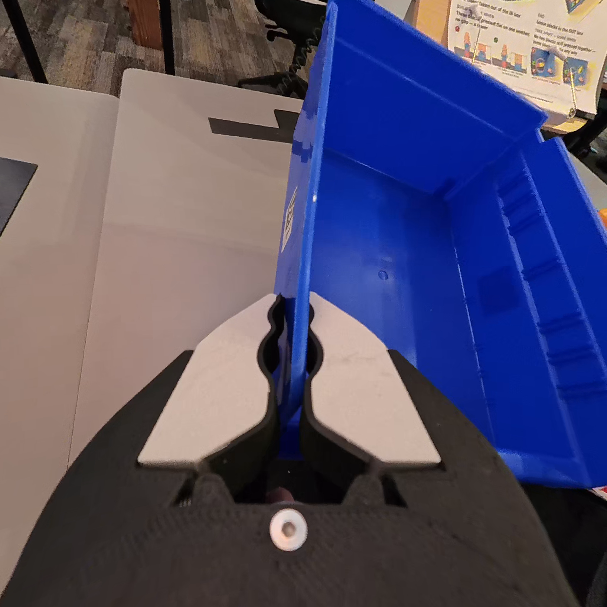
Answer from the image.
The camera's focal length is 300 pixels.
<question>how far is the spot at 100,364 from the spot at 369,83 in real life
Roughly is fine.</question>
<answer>13 inches</answer>
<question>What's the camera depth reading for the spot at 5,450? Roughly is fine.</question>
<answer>9 inches</answer>
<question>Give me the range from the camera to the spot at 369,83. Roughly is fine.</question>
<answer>10 inches</answer>
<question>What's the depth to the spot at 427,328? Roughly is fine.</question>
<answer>10 inches</answer>
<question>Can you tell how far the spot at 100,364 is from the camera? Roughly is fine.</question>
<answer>10 inches</answer>
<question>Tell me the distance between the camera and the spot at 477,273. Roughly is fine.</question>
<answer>11 inches</answer>
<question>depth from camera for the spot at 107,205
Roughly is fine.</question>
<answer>14 inches</answer>
